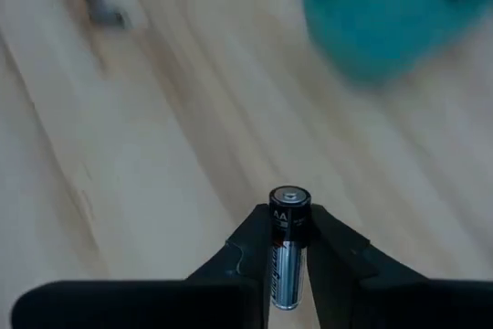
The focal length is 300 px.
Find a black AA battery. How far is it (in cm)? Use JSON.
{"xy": [288, 239], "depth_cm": 9.5}
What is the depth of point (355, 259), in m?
0.065
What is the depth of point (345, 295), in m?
0.064
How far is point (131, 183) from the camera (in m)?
0.246
